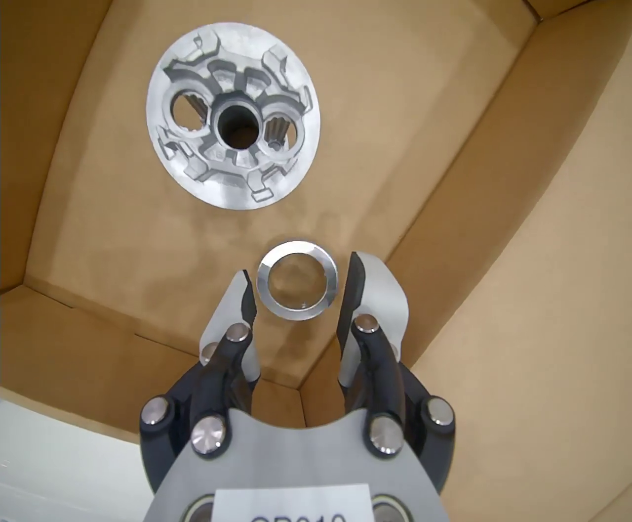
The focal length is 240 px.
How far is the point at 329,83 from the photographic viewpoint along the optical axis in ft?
0.42

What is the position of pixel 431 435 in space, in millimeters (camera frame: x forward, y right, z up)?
(62, 33, -48)

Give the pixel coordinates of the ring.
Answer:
[298,255]

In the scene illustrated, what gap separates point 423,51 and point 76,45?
0.18 meters

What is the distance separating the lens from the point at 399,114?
0.453 ft

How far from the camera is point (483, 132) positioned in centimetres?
14.0

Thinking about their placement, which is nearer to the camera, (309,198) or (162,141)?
(162,141)

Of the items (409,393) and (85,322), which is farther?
(85,322)

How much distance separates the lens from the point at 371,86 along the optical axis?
13.1 centimetres

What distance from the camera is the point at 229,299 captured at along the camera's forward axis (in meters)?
0.10

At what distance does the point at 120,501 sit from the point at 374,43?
0.45 metres

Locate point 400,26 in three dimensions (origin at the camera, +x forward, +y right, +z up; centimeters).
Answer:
(12.2, 5.0, 12.8)

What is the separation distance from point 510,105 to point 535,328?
0.419ft

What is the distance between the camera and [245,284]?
11.1 cm

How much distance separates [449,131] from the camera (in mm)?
145

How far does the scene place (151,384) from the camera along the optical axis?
0.14 meters

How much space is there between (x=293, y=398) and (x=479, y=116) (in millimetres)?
239

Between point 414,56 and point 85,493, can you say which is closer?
point 414,56

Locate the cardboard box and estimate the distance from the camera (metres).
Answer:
(444, 148), 0.148 metres
